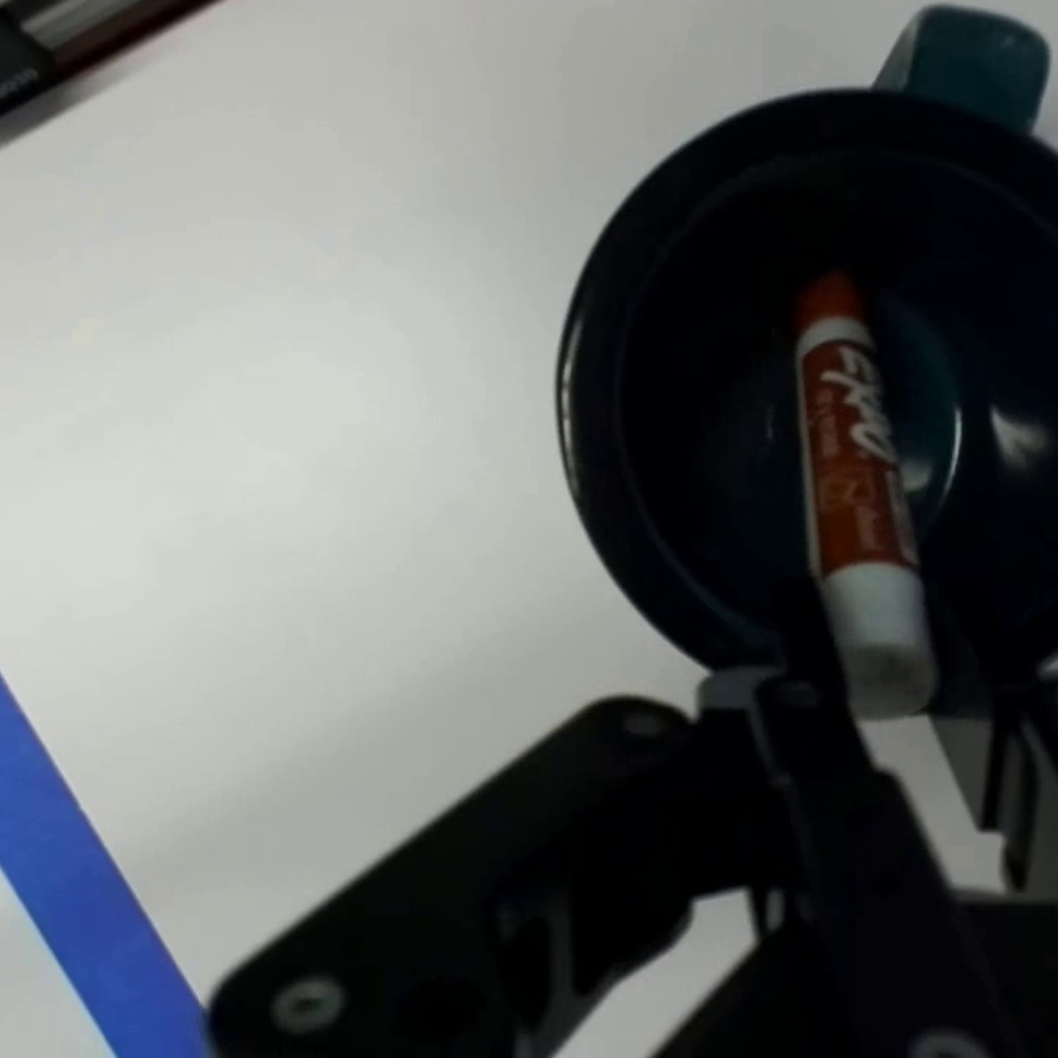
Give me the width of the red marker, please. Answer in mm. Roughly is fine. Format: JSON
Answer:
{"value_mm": 15}
